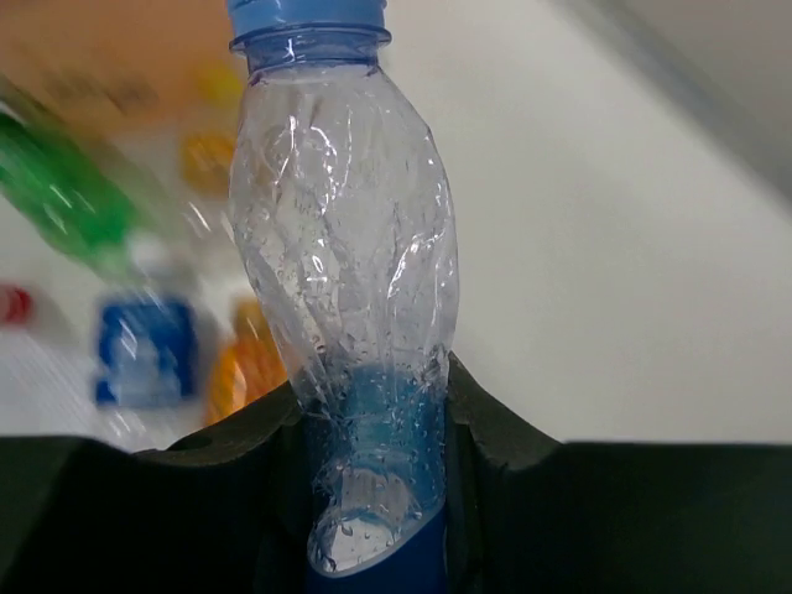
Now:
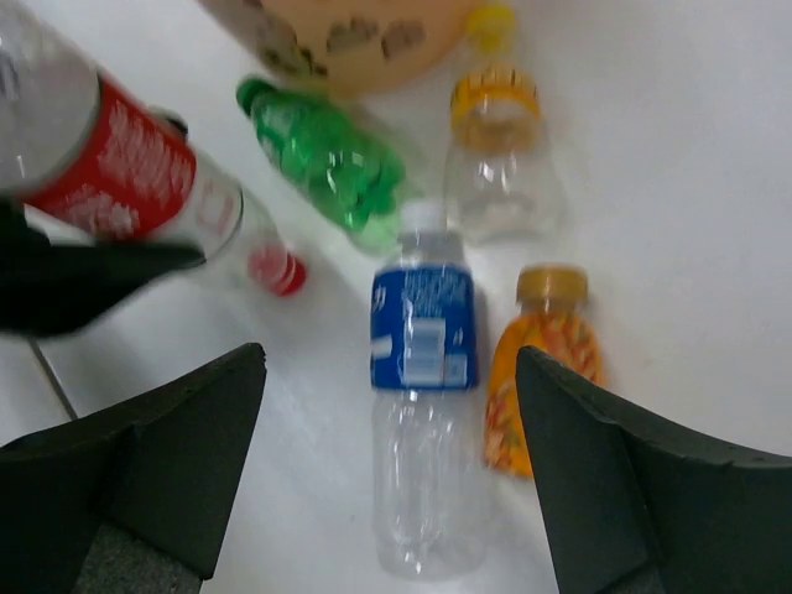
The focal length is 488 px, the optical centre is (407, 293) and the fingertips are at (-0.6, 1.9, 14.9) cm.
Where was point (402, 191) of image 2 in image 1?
[133, 230]
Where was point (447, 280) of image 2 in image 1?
[167, 314]
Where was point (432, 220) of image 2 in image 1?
[160, 262]
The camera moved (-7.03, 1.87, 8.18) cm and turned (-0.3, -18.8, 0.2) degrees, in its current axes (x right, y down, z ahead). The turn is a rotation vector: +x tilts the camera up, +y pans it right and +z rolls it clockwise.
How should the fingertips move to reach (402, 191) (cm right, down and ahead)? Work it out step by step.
In image 1: (133, 230)
Lens distortion: small
With the camera's turn undone = (133, 230) rotated by (0.3, 18.8, -0.2) degrees = (316, 235)
Disparity in x = 316 - 402 = -86 px
Pixels from centre = 316 - 407 = -91 px
Depth = (focal length * move right - pixels from centre * move ahead) / disparity = (488 * (-7.03) - (-91) * 8.18) / (-86) = (-3430.64 - (-744.38)) / (-86) = -2686.26 / (-86) = 31.2 cm
Right of the camera = (x - centre x) * depth / focal length = (402 - 407) * 31.2 / 488 = -0.3 cm
Down from the camera = (y - centre y) * depth / focal length = (191 - 293) * 31.2 / 488 = -6.5 cm
Offset = (right, down, depth) - fingertips = (-0.3, -6.5, 31.2) - (-0.6, 1.9, 14.9) = (0.3, -8.4, 16.3) cm
Is that point where the fingertips would close? no
